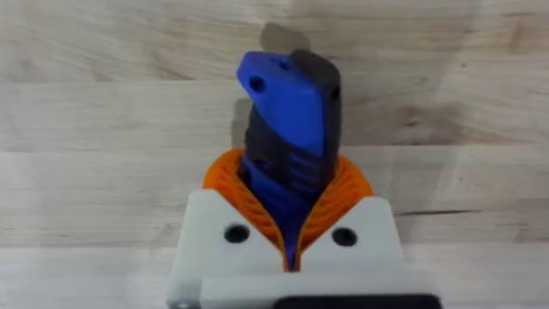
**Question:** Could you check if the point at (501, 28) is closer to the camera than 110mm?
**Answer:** Nope.

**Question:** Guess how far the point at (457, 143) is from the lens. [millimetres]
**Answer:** Around 221mm.

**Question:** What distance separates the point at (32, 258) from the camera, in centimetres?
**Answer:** Around 27.7cm.

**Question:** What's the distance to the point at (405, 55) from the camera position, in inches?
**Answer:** Around 7.5in.

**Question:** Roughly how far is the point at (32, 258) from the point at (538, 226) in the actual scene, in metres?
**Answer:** Around 0.413m.

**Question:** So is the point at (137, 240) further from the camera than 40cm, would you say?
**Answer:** Nope.

